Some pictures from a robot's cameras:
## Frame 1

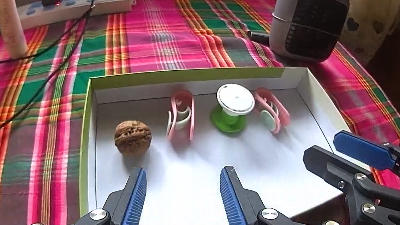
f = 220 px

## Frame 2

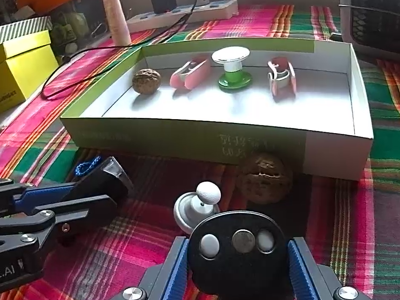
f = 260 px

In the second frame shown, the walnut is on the right.
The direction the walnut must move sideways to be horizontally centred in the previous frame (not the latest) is right.
